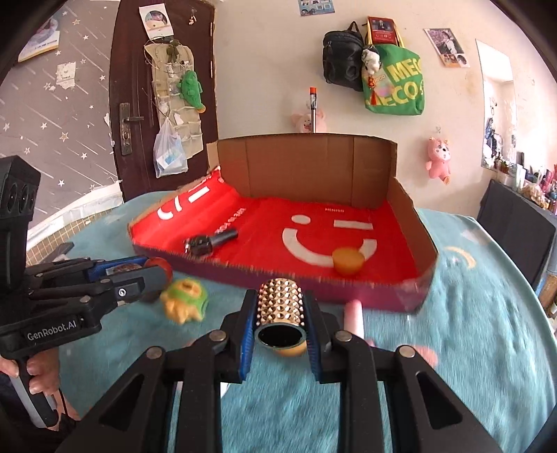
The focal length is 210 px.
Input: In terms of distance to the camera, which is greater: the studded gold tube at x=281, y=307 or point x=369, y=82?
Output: Farther: point x=369, y=82
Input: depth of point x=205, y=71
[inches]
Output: Point x=205, y=71 sits about 39.8 in away.
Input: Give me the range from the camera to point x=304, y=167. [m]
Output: 0.386 m from the camera.
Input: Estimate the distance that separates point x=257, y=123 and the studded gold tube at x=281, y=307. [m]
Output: Close to 1.373 m.
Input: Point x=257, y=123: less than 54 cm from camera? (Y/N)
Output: N
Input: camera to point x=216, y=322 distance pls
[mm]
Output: About 184 mm.
